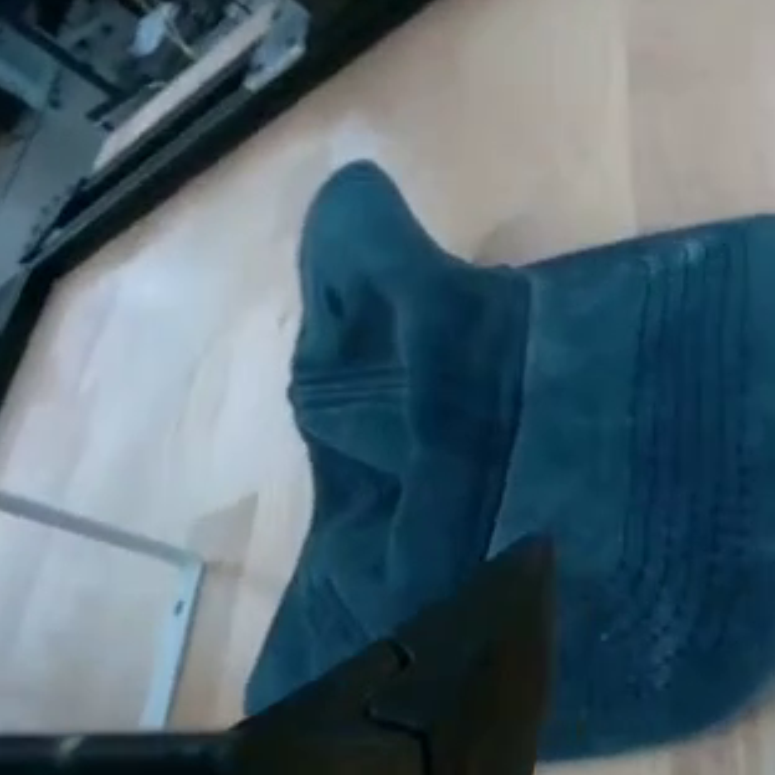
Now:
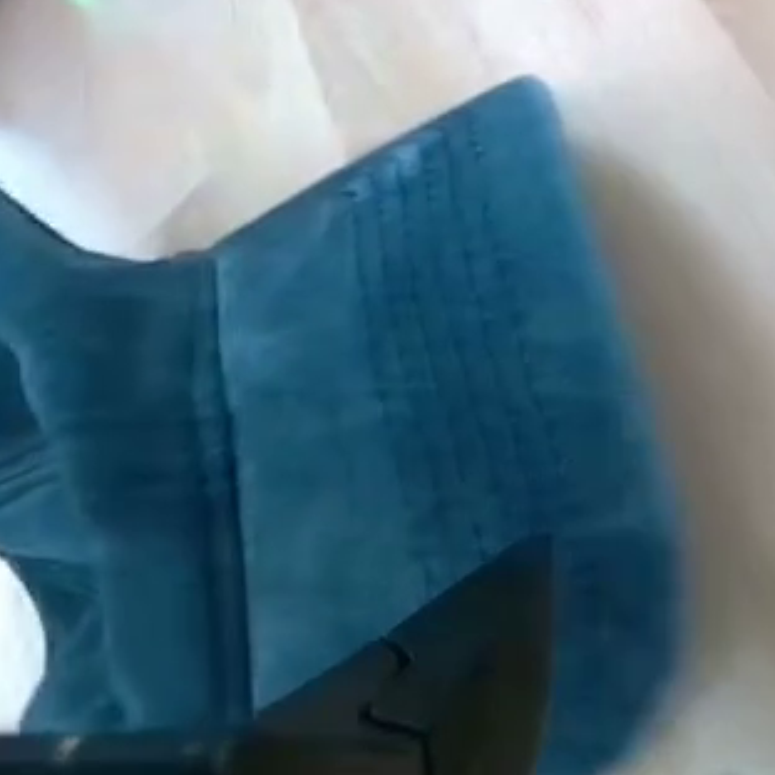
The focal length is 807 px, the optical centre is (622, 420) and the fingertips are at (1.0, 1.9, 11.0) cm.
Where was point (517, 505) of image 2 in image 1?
[704, 515]
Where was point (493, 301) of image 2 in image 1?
[730, 372]
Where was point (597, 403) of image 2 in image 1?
out of view
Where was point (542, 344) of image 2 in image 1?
[756, 410]
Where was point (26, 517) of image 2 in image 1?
[344, 420]
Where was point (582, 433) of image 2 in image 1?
[765, 479]
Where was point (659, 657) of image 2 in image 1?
[769, 651]
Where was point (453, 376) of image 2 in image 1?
[689, 415]
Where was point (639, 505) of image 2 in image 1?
out of view
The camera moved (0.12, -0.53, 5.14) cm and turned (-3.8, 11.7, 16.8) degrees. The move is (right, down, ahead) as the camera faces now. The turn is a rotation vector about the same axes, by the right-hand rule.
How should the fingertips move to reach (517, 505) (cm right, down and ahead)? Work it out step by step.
Match in image 1: (704, 515)
Lens distortion: small
Corrected for the turn = (704, 515) rotated by (3.8, -11.7, -16.8) degrees = (557, 458)
Parallax in y = 458 - 505 = -47 px
Pixels from centre = 458 - 420 = 38 px
Depth = (focal length * move down - pixels from centre * move ahead) / parallax = (807 * (-0.53) - 38 * 5.14) / (-47) = (-427.71 - 195.32) / (-47) = -623.03 / (-47) = 13.3 cm
Right of the camera = (x - centre x) * depth / focal length = (517 - 622) * 13.3 / 807 = -1.7 cm
Down from the camera = (y - centre y) * depth / focal length = (505 - 420) * 13.3 / 807 = 1.4 cm
Offset = (right, down, depth) - fingertips = (-1.7, 1.4, 13.3) - (1.0, 1.9, 11.0) = (-2.7, -0.5, 2.3) cm
Would the fingertips close on that exact spot? no
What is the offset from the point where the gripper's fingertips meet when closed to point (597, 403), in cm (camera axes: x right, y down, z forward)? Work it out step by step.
Match in image 1: out of view, so can't triangulate
Depth by eye ~ 13.6 cm
Right of the camera = (x - centre x) * depth / focal length = (597 - 622) * 13.6 / 807 = -0.4 cm
Down from the camera = (y - centre y) * depth / focal length = (403 - 420) * 13.6 / 807 = -0.3 cm
Offset = (right, down, depth) - fingertips = (-0.4, -0.3, 13.6) - (1.0, 1.9, 11.0) = (-1.4, -2.2, 2.6) cm
Would the fingertips close on that exact spot? no
